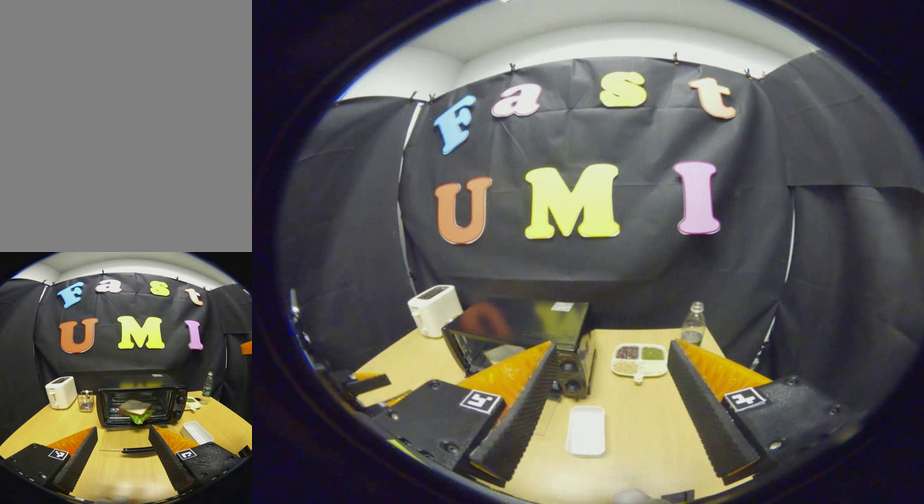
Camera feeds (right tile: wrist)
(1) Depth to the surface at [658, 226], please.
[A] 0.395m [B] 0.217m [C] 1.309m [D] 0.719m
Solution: [D] 0.719m
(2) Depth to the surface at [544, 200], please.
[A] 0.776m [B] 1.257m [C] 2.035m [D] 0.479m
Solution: [A] 0.776m
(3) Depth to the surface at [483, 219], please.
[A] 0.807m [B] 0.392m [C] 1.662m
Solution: [A] 0.807m
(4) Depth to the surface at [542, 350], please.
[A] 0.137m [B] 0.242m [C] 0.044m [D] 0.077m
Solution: [A] 0.137m
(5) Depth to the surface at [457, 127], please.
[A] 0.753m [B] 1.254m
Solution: [A] 0.753m
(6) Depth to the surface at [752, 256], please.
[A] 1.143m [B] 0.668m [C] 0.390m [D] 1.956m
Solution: [B] 0.668m
